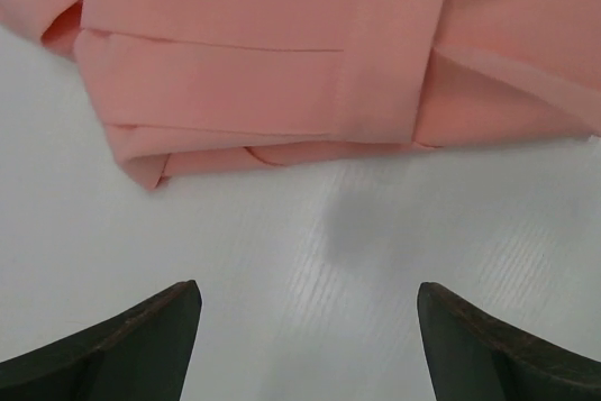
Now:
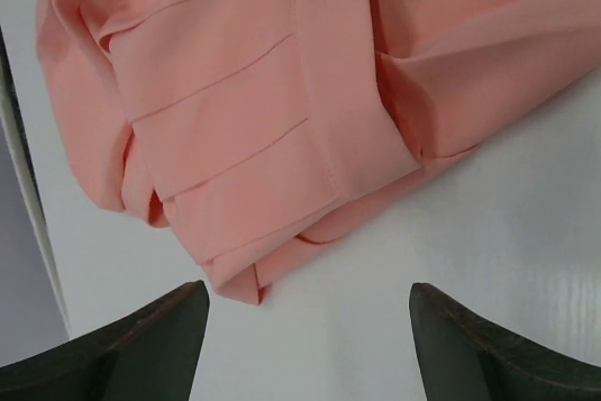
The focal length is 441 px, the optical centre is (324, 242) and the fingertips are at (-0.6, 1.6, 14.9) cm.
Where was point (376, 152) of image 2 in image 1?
[389, 114]
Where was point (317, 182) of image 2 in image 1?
[318, 111]
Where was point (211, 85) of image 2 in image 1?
out of view
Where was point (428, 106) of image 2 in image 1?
[428, 96]
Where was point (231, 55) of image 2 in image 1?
out of view
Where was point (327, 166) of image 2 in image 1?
[337, 102]
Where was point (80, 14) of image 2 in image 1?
out of view
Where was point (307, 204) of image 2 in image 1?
[294, 125]
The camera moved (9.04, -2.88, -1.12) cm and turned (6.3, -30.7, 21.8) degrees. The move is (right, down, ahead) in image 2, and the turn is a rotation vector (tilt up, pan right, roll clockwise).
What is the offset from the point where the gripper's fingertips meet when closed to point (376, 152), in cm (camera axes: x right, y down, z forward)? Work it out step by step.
In image 1: (389, 114)
Lens distortion: small
Without the rotation = (389, 114) rotated by (-6.3, 30.7, -21.8) degrees = (606, 74)
Parallax in x = 606 - 376 = 230 px
Pixels from centre = 606 - 324 = 282 px
Depth = (focal length * move right - pixels from centre * move ahead) / parallax = (441 * 9.04 - 282 * (-1.12)) / 230 = (3986.64 - (-315.84)) / 230 = 4302.48 / 230 = 18.7 cm
Right of the camera = (x - centre x) * depth / focal length = (376 - 324) * 18.7 / 441 = 2.2 cm
Down from the camera = (y - centre y) * depth / focal length = (152 - 242) * 18.7 / 441 = -3.8 cm
From the fingertips = (right, down, depth) - fingertips = (2.2, -3.8, 18.7) - (-0.6, 1.6, 14.9) = (2.8, -5.4, 3.8) cm
Between the fingers? no
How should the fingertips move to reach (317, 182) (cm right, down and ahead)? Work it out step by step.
In image 1: (318, 111)
Lens distortion: small
Without the rotation = (318, 111) rotated by (-6.3, 30.7, -21.8) degrees = (520, 115)
Parallax in x = 520 - 317 = 203 px
Pixels from centre = 520 - 324 = 196 px
Depth = (focal length * move right - pixels from centre * move ahead) / parallax = (441 * 9.04 - 196 * (-1.12)) / 203 = (3986.64 - (-219.52)) / 203 = 4206.16 / 203 = 20.7 cm
Right of the camera = (x - centre x) * depth / focal length = (317 - 324) * 20.7 / 441 = -0.3 cm
Down from the camera = (y - centre y) * depth / focal length = (182 - 242) * 20.7 / 441 = -2.8 cm
From the fingertips = (right, down, depth) - fingertips = (-0.3, -2.8, 20.7) - (-0.6, 1.6, 14.9) = (0.3, -4.4, 5.8) cm
Between the fingers? no
